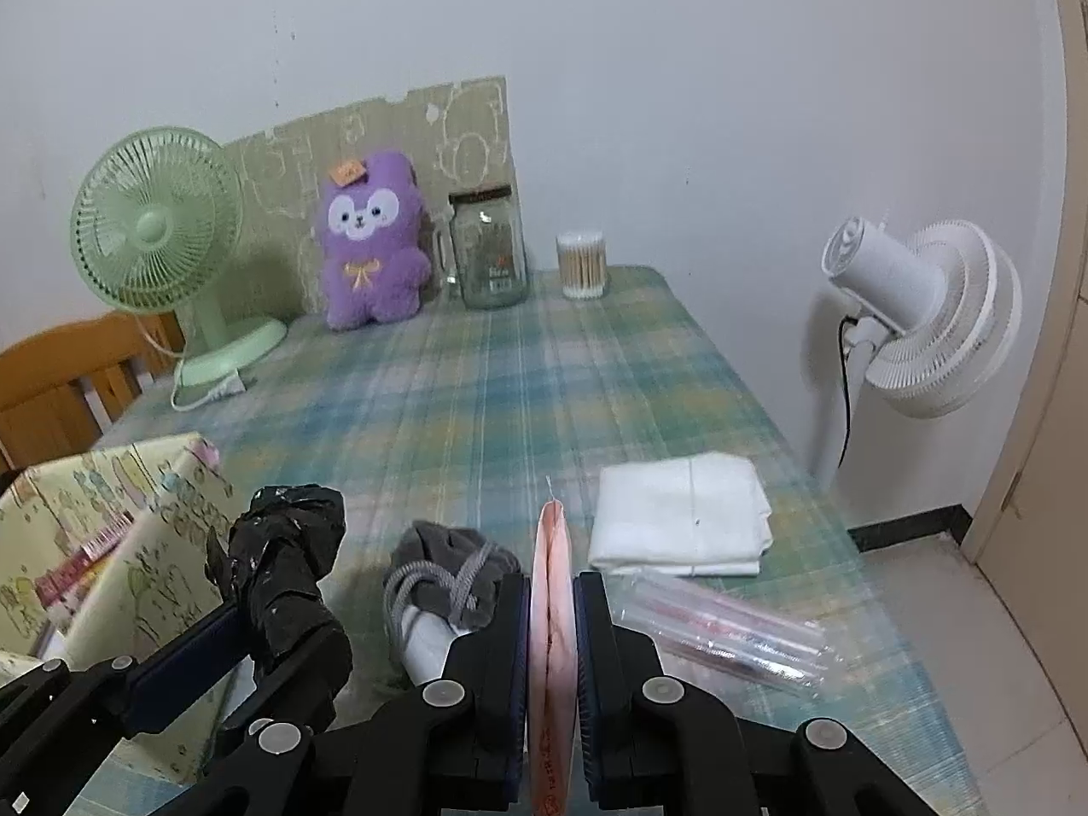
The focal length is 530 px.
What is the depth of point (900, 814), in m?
0.05
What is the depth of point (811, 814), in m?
0.05
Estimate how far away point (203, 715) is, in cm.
19.1
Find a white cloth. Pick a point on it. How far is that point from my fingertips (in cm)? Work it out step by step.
Where the fingertips would meet: at (552, 602), depth ≈ 12.9 cm
White cloth: at (696, 515), depth ≈ 25.8 cm
Ahead = object depth - fingertip depth = 25.8 - 12.9 = 12.9 cm
Right of the fingertips ≈ 7.4 cm
Down from the fingertips ≈ -0.7 cm
Straight-line distance = √(ahead² + right² + down²) = √(12.9² + 7.4² + (-0.7)²) = 14.9 cm
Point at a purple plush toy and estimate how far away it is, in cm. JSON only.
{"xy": [374, 276], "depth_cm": 57.4}
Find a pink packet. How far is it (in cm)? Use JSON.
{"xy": [549, 607], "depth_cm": 11.1}
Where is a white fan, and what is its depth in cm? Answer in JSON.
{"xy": [938, 322], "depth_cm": 51.1}
